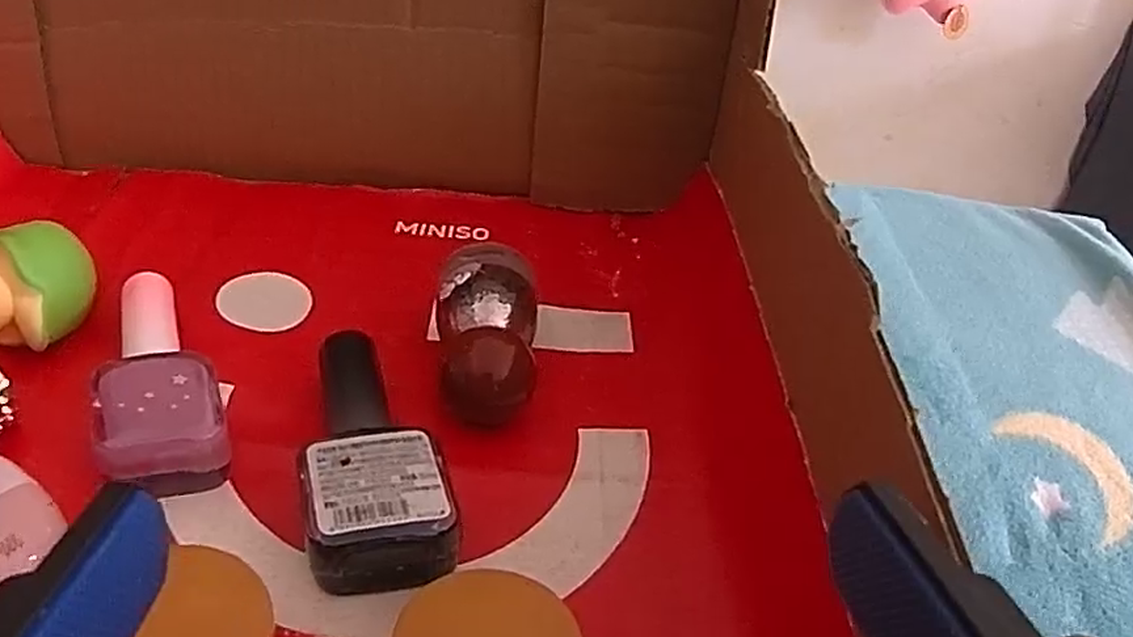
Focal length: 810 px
Question: check: width of the black nail polish bottle located at (x=379, y=510) < 7 centimeters?
Answer: yes

Question: Distance of the cardboard box from the lens?
Answer: ~28.0 centimeters

Question: For the log: distance between the lilac nail polish bottle located at (x=161, y=434) and the cardboard box located at (x=430, y=13)?
Answer: ~17.5 centimeters

